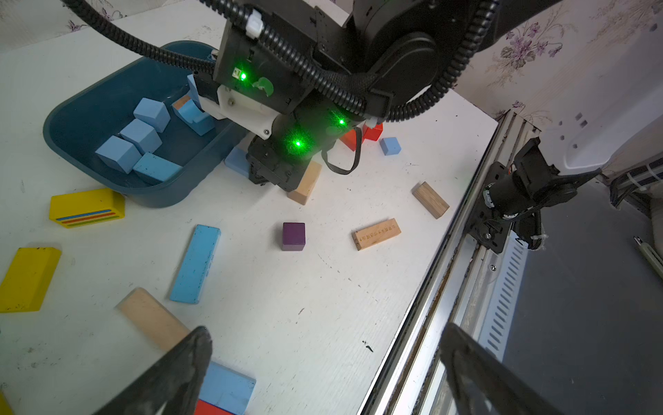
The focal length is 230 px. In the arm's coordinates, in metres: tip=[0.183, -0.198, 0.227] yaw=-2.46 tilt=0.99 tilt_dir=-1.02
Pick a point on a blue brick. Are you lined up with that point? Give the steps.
Blue brick: pixel (226, 389)
Where the gripper would land if lowered vertically: (291, 339)
Offset right in the image ≈ -0.064 m
Offset up in the image ≈ -0.044 m
Image right, in the arm's axes = (cos(yaw), sin(yaw)) = (cos(-2.46), sin(-2.46)) = (-0.777, -0.630)
Image up, in the arm's axes = (-sin(yaw), cos(yaw)) = (0.630, -0.777)
Move = offset right · image right + offset up · image up = -0.064 · (-0.777, -0.630) + (-0.044) · (0.630, -0.777) = (0.022, 0.075) m
Target = tip + move = (0.183, -0.198) + (0.022, 0.075) = (0.205, -0.123) m
Length of the move = √(0.022² + 0.075²) = 0.078 m
Lined up (within 0.02 m)? 0.078 ≥ 0.02, so no
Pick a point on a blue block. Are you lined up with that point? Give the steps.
Blue block: pixel (197, 263)
Where the gripper would land if lowered vertically: (291, 339)
Offset right in the image ≈ -0.121 m
Offset up in the image ≈ 0.075 m
Image right, in the arm's axes = (cos(yaw), sin(yaw)) = (cos(-2.46), sin(-2.46)) = (-0.777, -0.630)
Image up, in the arm's axes = (-sin(yaw), cos(yaw)) = (0.630, -0.777)
Move = offset right · image right + offset up · image up = -0.121 · (-0.777, -0.630) + 0.075 · (0.630, -0.777) = (0.141, 0.018) m
Target = tip + move = (0.183, -0.198) + (0.141, 0.018) = (0.324, -0.180) m
Length of the move = √(0.141² + 0.018²) = 0.142 m
Lined up (within 0.02 m)? 0.142 ≥ 0.02, so no
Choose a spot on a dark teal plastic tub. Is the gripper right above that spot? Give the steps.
Dark teal plastic tub: pixel (90, 117)
Where the gripper would land if lowered vertically: (291, 339)
Offset right in the image ≈ -0.277 m
Offset up in the image ≈ 0.233 m
Image right, in the arm's axes = (cos(yaw), sin(yaw)) = (cos(-2.46), sin(-2.46)) = (-0.777, -0.630)
Image up, in the arm's axes = (-sin(yaw), cos(yaw)) = (0.630, -0.777)
Move = offset right · image right + offset up · image up = -0.277 · (-0.777, -0.630) + 0.233 · (0.630, -0.777) = (0.362, -0.007) m
Target = tip + move = (0.183, -0.198) + (0.362, -0.007) = (0.545, -0.205) m
Length of the move = √(0.362² + (-0.007)²) = 0.362 m
Lined up (within 0.02 m)? 0.362 ≥ 0.02, so no
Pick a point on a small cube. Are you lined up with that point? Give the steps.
Small cube: pixel (150, 111)
Where the gripper would land if lowered vertically: (291, 339)
Offset right in the image ≈ -0.225 m
Offset up in the image ≈ 0.269 m
Image right, in the arm's axes = (cos(yaw), sin(yaw)) = (cos(-2.46), sin(-2.46)) = (-0.777, -0.630)
Image up, in the arm's axes = (-sin(yaw), cos(yaw)) = (0.630, -0.777)
Move = offset right · image right + offset up · image up = -0.225 · (-0.777, -0.630) + 0.269 · (0.630, -0.777) = (0.344, -0.067) m
Target = tip + move = (0.183, -0.198) + (0.344, -0.067) = (0.527, -0.265) m
Length of the move = √(0.344² + (-0.067)²) = 0.350 m
Lined up (within 0.02 m)? 0.350 ≥ 0.02, so no
